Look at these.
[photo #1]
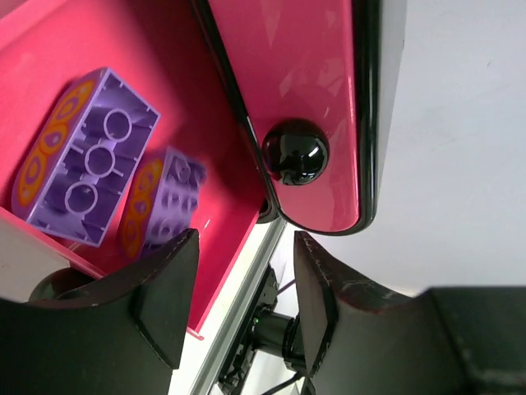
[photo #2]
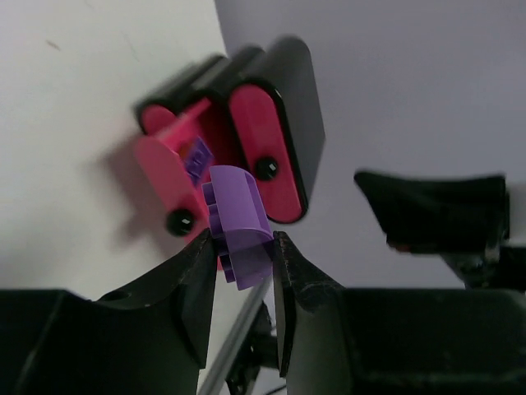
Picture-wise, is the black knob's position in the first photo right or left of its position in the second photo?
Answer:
right
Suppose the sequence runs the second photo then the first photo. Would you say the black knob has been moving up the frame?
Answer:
yes
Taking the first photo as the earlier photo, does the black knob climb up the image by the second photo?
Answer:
no
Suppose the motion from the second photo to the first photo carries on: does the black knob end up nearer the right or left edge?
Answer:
right
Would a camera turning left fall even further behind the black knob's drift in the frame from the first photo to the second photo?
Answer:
no
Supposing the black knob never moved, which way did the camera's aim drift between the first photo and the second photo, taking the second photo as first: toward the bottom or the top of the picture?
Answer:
the bottom
